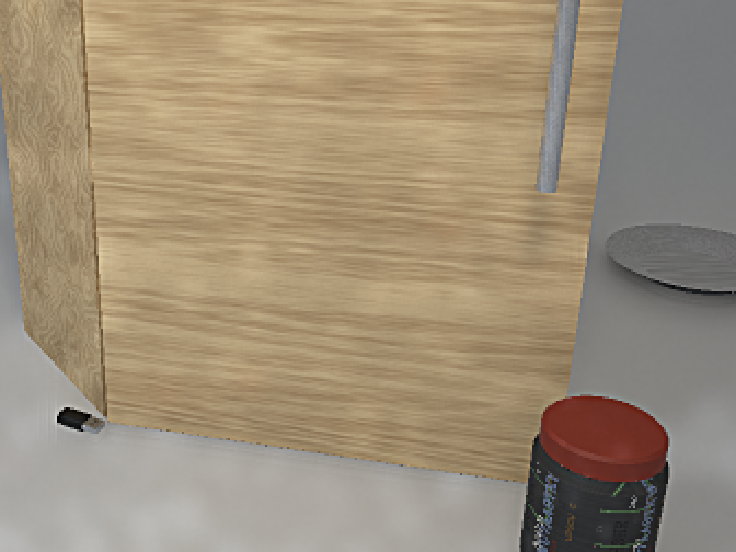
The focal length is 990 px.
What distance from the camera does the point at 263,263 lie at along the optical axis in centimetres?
63.2

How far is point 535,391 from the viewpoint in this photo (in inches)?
25.43

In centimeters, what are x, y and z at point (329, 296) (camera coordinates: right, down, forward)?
(-2.5, 1.3, 63.6)

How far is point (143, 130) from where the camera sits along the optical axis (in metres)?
0.60

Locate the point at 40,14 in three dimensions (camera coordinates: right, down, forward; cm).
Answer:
(-21.9, -17.6, 63.4)

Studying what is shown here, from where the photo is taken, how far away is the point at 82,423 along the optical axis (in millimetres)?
686

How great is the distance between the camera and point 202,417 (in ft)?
2.25

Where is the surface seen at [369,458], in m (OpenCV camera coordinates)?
(-0.001, 0.122, 0.682)

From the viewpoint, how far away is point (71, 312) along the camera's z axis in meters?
0.71

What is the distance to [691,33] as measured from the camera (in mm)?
2064

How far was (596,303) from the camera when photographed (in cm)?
93.0

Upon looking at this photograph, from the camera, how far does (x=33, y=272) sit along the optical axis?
763mm

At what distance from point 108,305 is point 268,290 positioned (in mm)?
113
